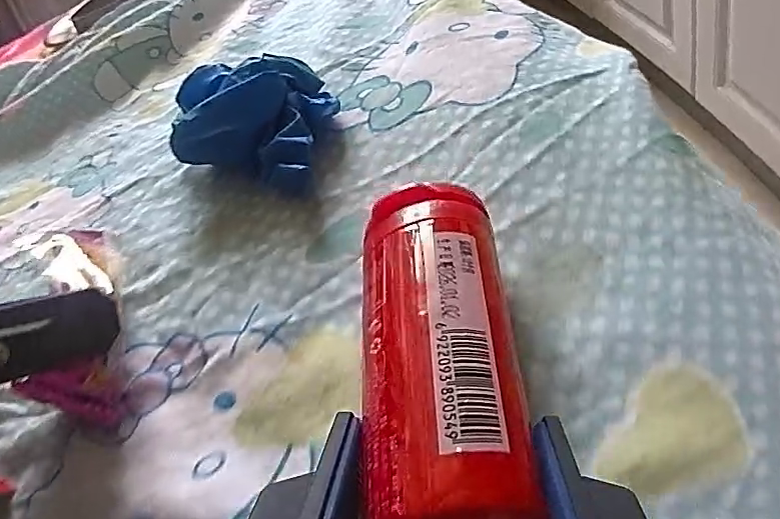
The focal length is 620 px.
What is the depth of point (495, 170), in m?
0.188
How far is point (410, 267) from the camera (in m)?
0.129
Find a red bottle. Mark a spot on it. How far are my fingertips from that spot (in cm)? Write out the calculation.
Where the fingertips would meet: at (452, 453), depth ≈ 12.9 cm
Red bottle: at (439, 367), depth ≈ 11.0 cm
Forward = object depth - fingertip depth = 11.0 - 12.9 = -1.9 cm
Right of the fingertips ≈ -0.3 cm
Down from the fingertips ≈ -2.2 cm
Straight-line distance = √(forward² + right² + down²) = √((-1.9)² + (-0.3)² + (-2.2)²) = 2.9 cm
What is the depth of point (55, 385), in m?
0.148
